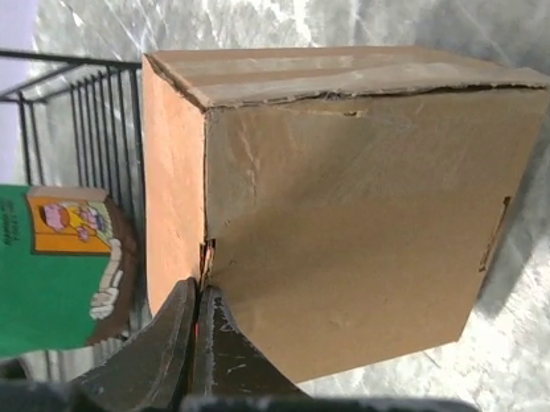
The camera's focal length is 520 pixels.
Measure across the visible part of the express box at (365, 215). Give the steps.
Real size ~ 12.1 cm
Endpoints: (147, 215), (505, 215)
Size in pixels = 505 - 147 = 358 px
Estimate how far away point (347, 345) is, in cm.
18.0
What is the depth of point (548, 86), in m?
0.153
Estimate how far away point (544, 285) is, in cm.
19.4
